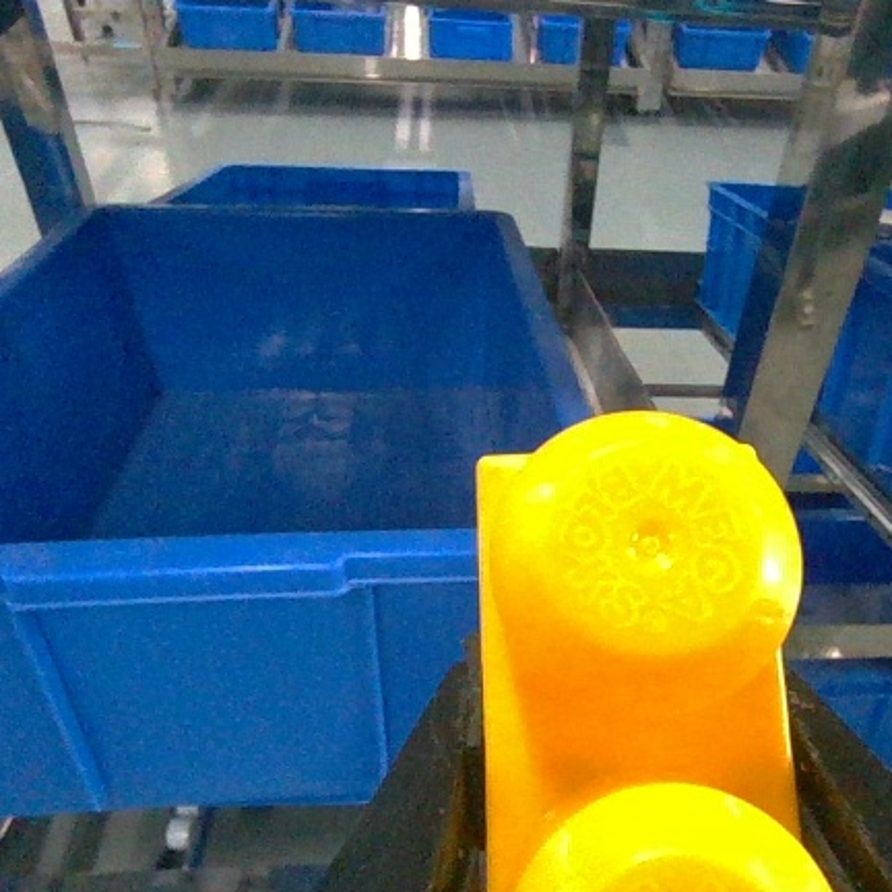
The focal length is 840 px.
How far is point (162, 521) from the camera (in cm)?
61.9
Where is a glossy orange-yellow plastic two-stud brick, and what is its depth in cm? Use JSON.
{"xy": [649, 859], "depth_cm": 6.3}
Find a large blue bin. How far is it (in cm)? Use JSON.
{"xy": [184, 387], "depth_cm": 77.5}
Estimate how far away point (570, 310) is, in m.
1.113
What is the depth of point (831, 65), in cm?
35.3
